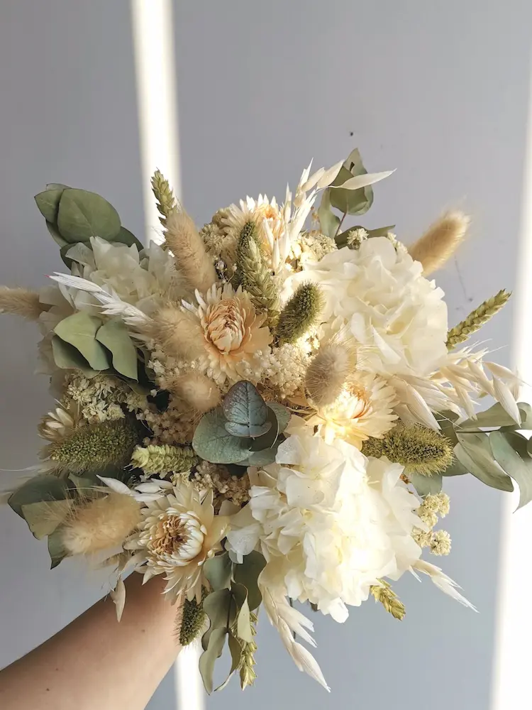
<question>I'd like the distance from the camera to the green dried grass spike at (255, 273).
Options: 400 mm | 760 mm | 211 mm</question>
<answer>400 mm</answer>
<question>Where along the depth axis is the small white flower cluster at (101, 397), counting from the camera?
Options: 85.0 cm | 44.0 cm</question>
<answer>44.0 cm</answer>
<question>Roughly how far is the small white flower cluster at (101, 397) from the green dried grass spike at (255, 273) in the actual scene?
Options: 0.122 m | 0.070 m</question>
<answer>0.122 m</answer>
